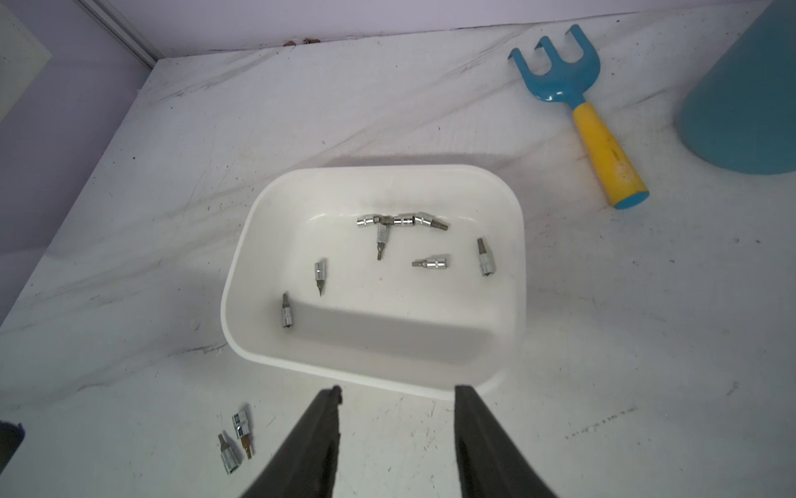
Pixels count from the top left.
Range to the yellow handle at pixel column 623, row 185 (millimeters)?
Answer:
around 234 mm
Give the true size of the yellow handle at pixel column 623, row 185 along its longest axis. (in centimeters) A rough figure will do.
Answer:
around 10 cm
